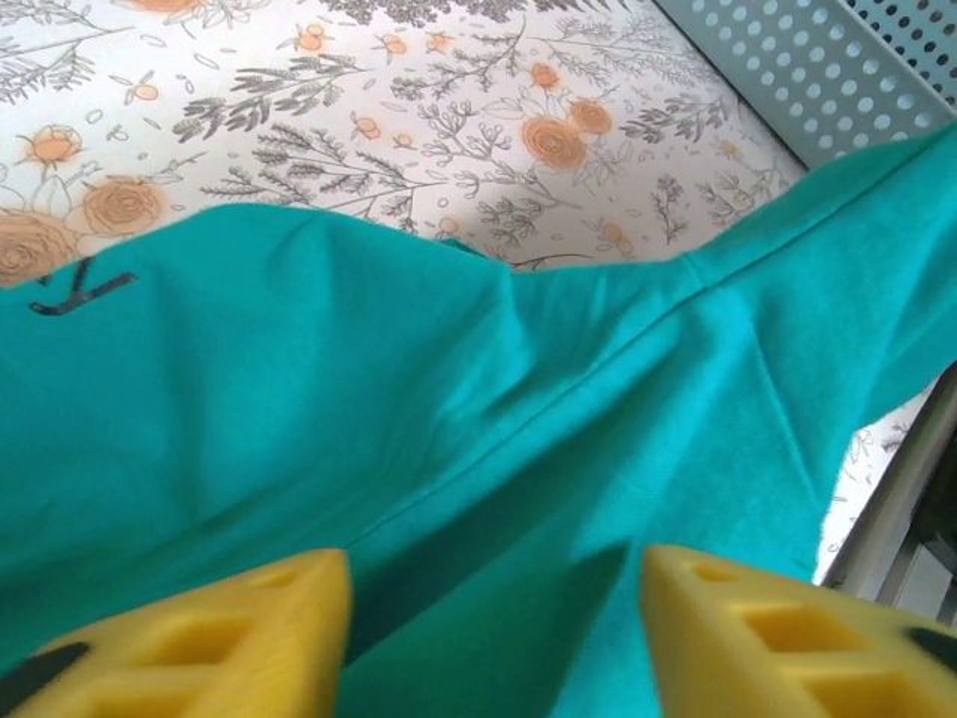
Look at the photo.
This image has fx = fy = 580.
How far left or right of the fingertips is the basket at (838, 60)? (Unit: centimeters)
right: 21.7
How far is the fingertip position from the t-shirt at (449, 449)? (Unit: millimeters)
25
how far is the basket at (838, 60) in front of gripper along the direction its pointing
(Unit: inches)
13.2
